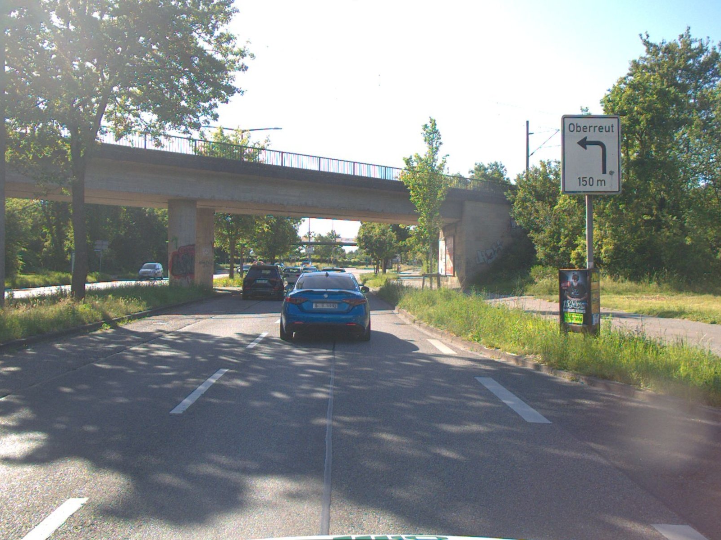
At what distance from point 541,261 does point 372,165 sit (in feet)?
35.4

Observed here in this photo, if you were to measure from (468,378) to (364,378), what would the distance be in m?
1.52

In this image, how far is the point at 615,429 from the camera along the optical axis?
7209 mm

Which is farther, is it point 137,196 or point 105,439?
point 137,196

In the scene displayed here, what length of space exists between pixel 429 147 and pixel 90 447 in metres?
23.0

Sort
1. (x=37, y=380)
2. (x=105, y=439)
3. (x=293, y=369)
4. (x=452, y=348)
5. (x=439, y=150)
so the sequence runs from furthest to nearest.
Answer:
(x=439, y=150)
(x=452, y=348)
(x=293, y=369)
(x=37, y=380)
(x=105, y=439)

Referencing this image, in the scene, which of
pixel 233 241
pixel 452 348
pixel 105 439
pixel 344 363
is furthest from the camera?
pixel 233 241

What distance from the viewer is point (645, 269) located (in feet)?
117

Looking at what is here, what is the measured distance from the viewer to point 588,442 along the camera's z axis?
667 cm

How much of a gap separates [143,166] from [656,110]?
81.3ft

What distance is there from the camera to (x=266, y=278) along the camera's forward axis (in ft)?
100

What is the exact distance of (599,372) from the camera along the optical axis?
1016 centimetres

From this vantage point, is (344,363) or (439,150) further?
(439,150)

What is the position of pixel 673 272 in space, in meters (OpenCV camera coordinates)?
(15.07, 0.10, 35.29)

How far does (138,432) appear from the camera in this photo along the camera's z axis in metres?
6.49

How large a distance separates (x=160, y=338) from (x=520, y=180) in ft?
110

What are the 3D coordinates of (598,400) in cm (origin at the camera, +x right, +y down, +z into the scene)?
(288, 151, 886)

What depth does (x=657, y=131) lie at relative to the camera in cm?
3461

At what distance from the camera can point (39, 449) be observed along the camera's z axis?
5850 millimetres

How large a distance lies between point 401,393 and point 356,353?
4.13 metres

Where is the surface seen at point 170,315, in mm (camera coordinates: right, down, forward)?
(-5566, 1262, 21264)

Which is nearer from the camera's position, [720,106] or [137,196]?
[137,196]

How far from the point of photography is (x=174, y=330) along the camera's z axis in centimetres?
1653
